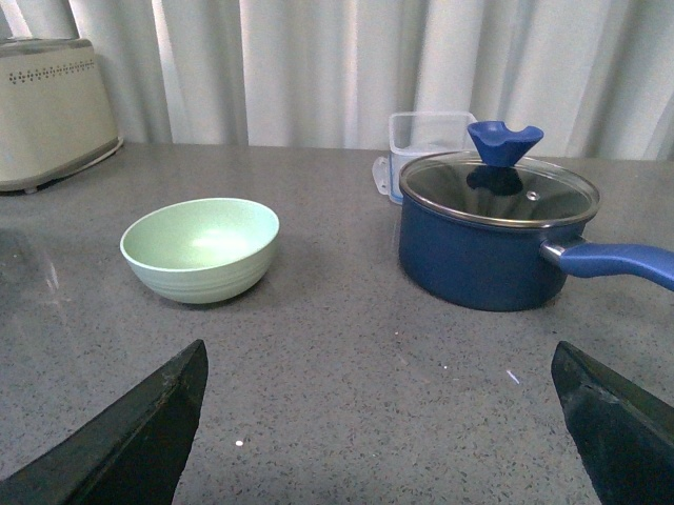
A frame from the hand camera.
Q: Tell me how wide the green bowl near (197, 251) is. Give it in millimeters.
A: 126
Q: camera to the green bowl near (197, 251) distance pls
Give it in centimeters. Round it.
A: 43
